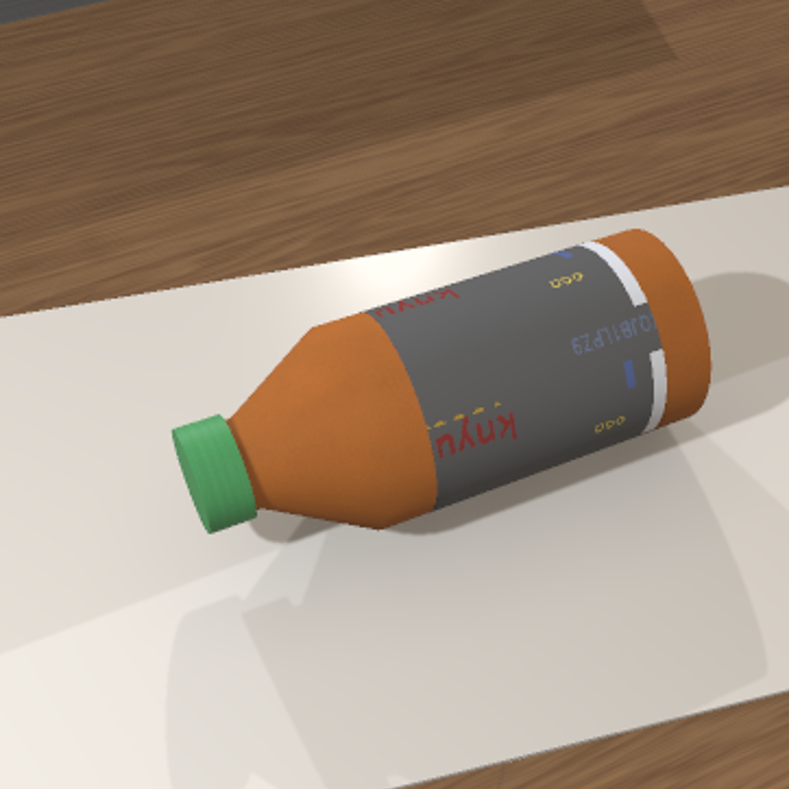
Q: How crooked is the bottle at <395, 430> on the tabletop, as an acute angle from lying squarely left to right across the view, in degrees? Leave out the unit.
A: 23
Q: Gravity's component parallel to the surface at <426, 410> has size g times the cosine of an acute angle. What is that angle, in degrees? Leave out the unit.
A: 43
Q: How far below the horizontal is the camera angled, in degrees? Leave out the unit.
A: 44
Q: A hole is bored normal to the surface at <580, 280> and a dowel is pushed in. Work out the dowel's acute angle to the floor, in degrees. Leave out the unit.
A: 86
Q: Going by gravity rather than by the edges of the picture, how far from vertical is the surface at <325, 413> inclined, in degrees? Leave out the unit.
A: 49
